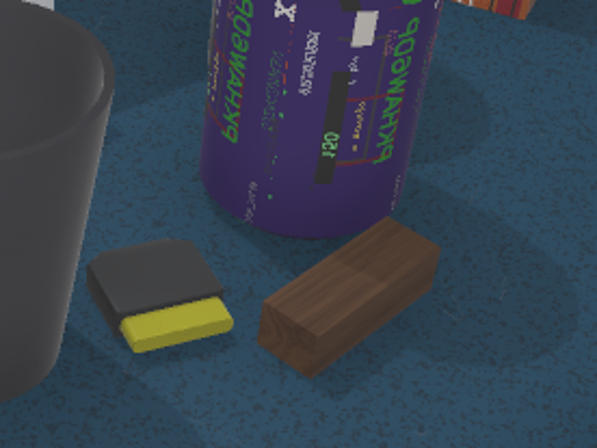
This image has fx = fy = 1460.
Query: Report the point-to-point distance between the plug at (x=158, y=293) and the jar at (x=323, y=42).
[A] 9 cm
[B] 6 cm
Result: A
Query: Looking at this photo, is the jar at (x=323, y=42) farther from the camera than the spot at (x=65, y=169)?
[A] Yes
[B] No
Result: A
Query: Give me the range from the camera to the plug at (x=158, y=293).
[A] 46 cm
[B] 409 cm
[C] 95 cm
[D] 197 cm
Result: A
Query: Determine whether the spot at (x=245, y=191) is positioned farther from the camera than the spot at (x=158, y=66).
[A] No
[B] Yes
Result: A
